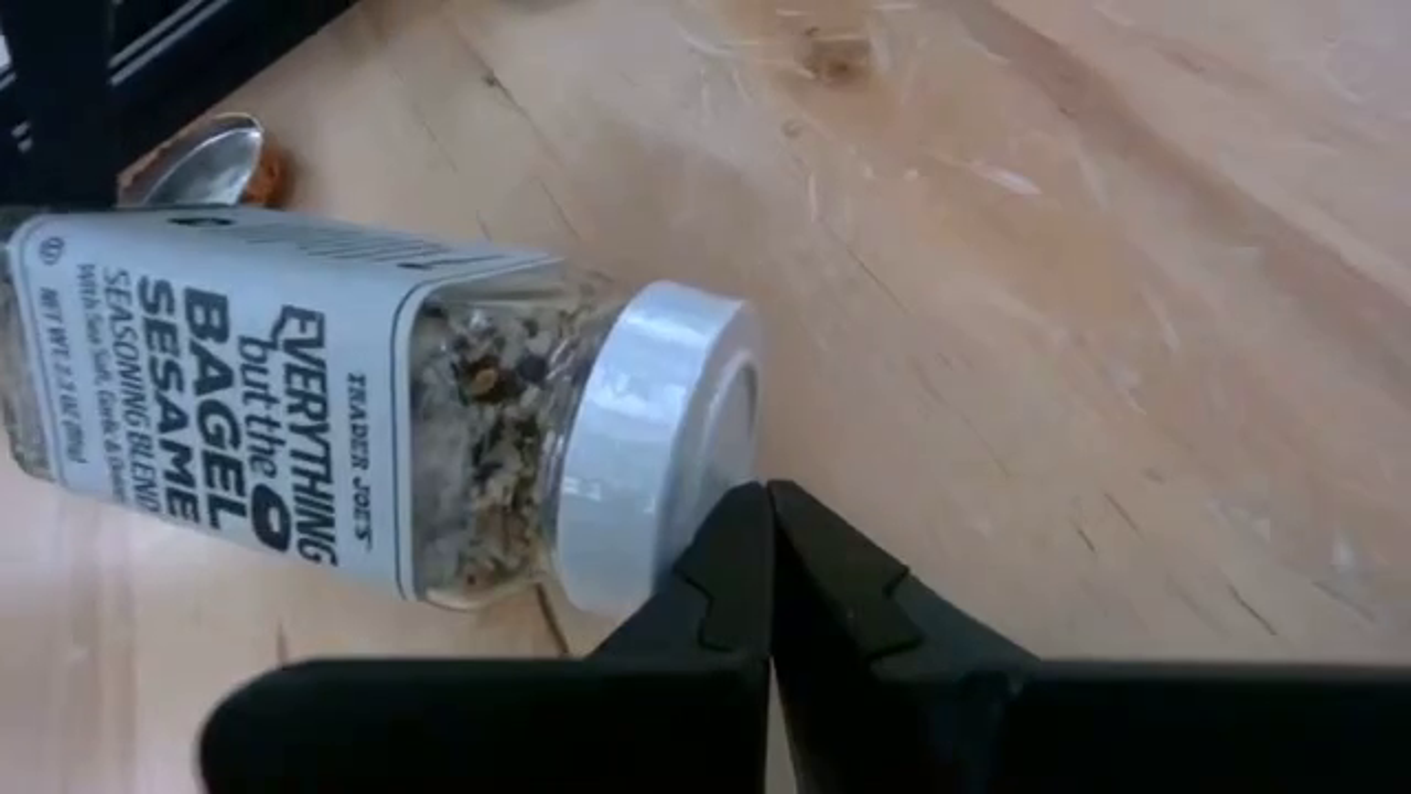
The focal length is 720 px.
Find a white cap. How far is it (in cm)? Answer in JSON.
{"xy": [658, 453], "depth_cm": 8.3}
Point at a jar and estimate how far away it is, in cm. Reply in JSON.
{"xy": [448, 420], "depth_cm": 8.4}
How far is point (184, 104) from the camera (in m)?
0.240
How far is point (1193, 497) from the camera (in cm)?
9.3
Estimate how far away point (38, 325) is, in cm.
9.0
